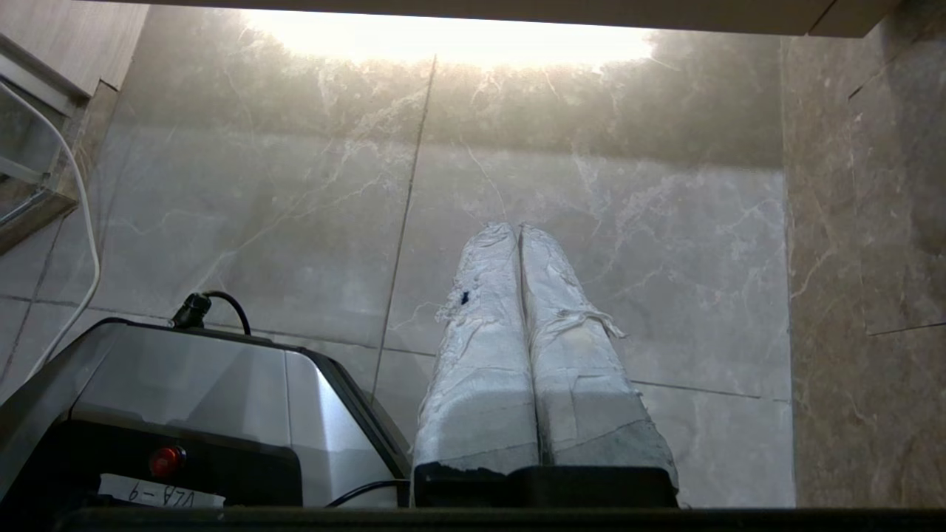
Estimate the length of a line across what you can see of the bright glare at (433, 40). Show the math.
Physical size ≈ 68.5 cm
Edges: (267, 33), (652, 50)
Size in the image = √((652 − 267)² + (50 − 33)²) = 385 px
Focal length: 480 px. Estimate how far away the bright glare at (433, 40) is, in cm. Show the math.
Distance from the camera = focal length × physical size / size in the image = 480 × 68.5 / 385 = 85.4 cm
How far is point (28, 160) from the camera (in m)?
0.76
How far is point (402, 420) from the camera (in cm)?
67.3
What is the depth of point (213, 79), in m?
0.86
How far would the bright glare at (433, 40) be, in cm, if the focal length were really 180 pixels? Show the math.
Distance from the camera = focal length × physical size / size in the image = 180 × 68.5 / 385 = 32.0 cm
